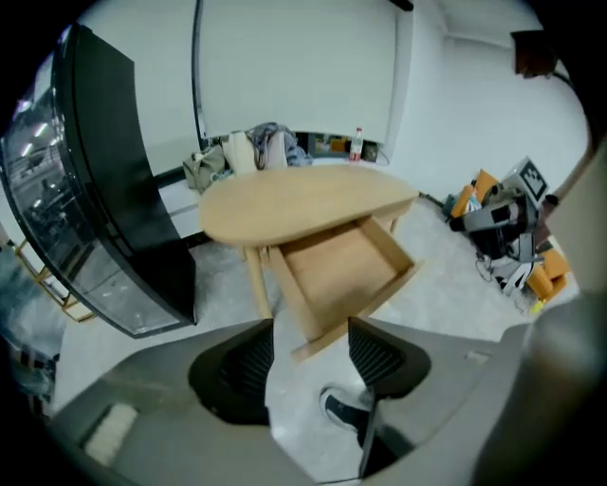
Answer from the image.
<question>Distance from camera: which is greater, the point at [386, 121] or the bottle @ [357, 145]?</question>
<answer>The point at [386, 121] sits farther back.</answer>
<question>Camera distance of the point at [245, 198] (inches)?</question>
<answer>15.0 in, roughly.</answer>
<question>The point at [299, 155] — depth (inches)?</question>
<answer>It's 35.4 in away.</answer>
<question>If I'm looking through this camera, how far away is the point at [188, 167] (inches)?</question>
<answer>I'd estimate 23.2 in.</answer>
<question>How much farther off is the point at [385, 283] than the point at [249, 239] (inches)?</question>
<answer>That's about 4.1 in.</answer>
<question>Less than 5.3 in from the camera: is that where the point at [255, 238] is?</question>
<answer>No</answer>
